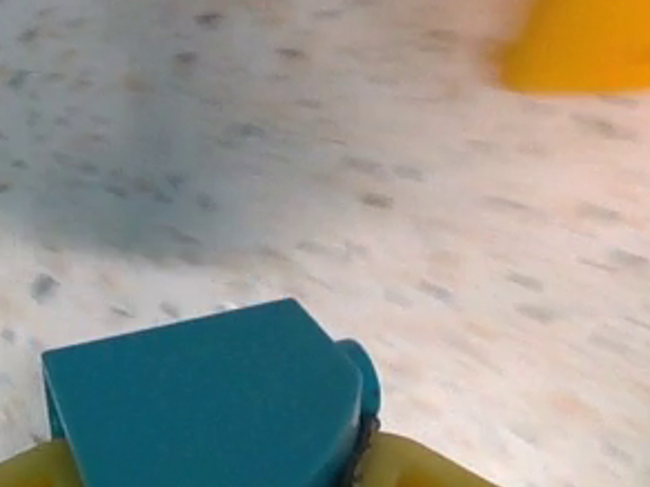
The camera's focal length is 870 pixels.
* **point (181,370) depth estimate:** 9.1 centimetres
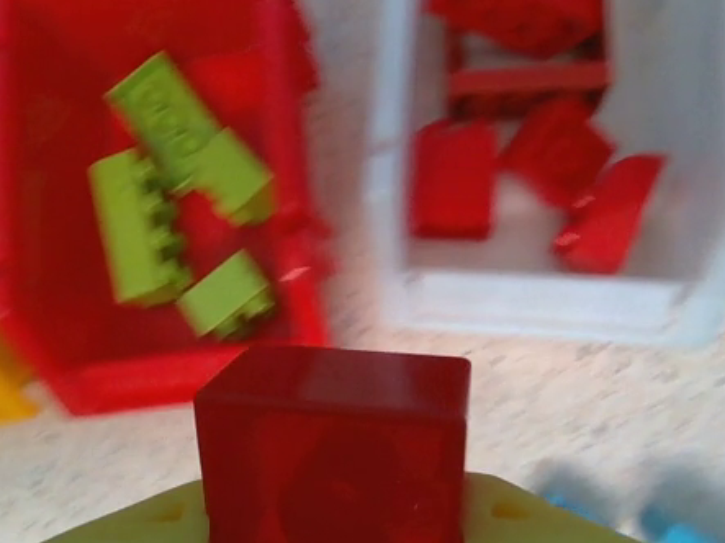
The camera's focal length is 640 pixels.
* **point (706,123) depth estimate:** 21.6 centimetres
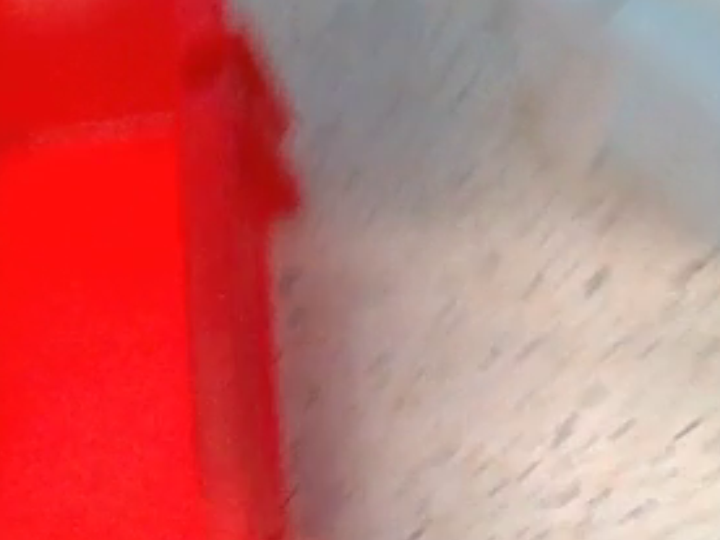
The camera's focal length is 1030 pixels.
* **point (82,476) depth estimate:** 23.6 centimetres
